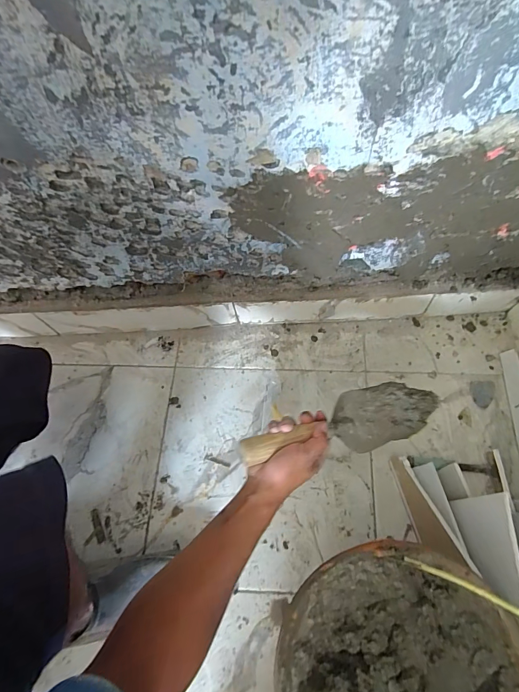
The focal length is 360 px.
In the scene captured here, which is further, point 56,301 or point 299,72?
point 56,301

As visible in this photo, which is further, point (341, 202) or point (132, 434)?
point (132, 434)

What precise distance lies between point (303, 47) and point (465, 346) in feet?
2.059

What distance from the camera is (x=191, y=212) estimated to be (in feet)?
1.753

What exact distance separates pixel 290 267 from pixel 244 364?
0.230m

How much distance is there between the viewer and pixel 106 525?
0.640 m

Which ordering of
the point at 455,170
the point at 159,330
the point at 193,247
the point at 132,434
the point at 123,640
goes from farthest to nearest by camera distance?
1. the point at 159,330
2. the point at 132,434
3. the point at 193,247
4. the point at 455,170
5. the point at 123,640

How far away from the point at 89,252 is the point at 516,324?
33.43 inches

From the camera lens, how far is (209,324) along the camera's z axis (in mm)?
792

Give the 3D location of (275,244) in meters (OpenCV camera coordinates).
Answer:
(0.028, -0.164, 0.596)

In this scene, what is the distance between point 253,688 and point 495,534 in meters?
0.430

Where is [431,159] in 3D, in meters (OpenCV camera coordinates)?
(0.218, -0.234, 0.455)

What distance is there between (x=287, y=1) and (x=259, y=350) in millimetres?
542

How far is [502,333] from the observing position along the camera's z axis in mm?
754

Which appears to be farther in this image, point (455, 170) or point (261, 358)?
point (261, 358)

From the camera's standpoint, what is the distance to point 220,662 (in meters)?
0.533

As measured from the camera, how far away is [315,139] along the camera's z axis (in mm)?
434

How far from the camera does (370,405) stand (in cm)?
52.1

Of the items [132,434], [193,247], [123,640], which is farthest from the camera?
[132,434]

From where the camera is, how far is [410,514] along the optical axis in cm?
58.3

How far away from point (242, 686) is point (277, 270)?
672 millimetres

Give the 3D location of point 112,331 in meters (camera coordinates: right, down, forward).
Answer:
(-0.321, -0.030, 0.818)

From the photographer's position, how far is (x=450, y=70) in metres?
0.371
